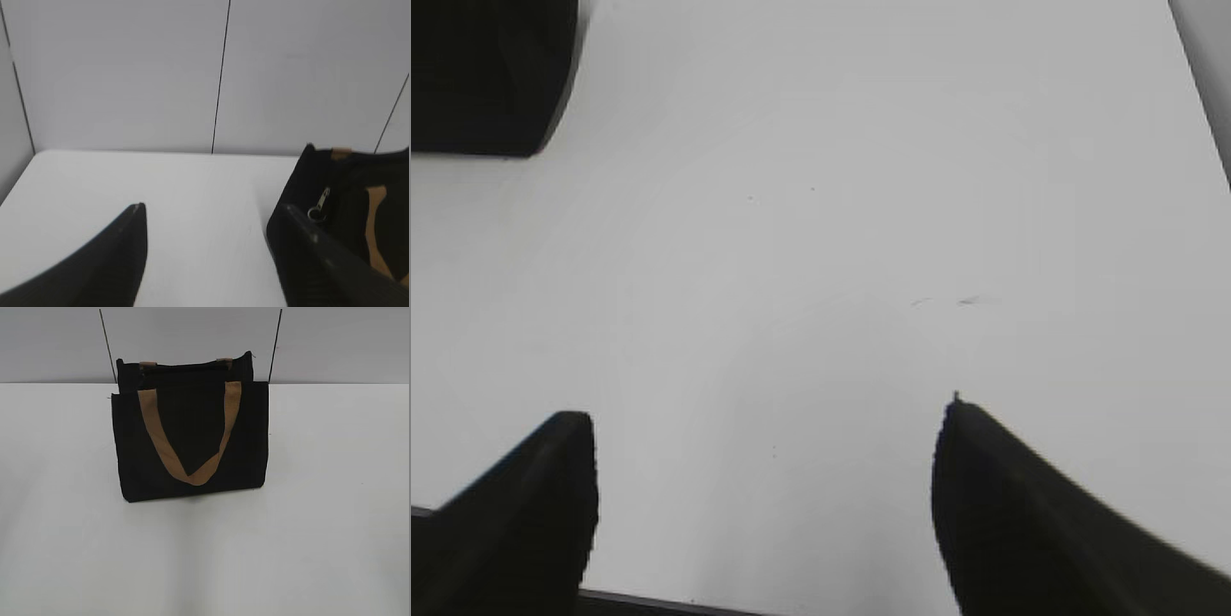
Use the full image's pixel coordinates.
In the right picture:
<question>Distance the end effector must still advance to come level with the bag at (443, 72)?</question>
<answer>13.2 in</answer>
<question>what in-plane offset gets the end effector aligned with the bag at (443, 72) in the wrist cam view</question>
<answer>7.1 in left, 1.3 in up</answer>
